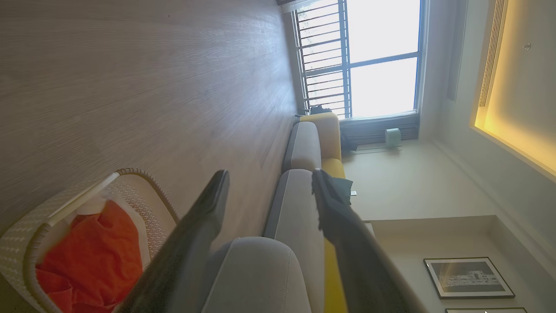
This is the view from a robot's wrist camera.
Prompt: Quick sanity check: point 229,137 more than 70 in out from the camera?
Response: No

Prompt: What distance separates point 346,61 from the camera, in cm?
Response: 329.7

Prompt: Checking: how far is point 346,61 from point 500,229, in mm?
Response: 2765

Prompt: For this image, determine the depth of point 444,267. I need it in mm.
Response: 1944

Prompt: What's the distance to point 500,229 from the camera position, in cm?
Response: 196.7

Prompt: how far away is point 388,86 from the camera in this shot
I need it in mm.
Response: 3354

